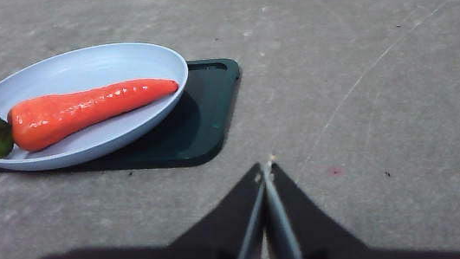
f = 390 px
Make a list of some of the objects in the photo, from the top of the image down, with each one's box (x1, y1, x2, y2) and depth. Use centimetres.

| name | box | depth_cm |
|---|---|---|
| dark green tray | [57, 59, 240, 172] | 33.6 |
| red toy carrot | [8, 79, 178, 152] | 30.9 |

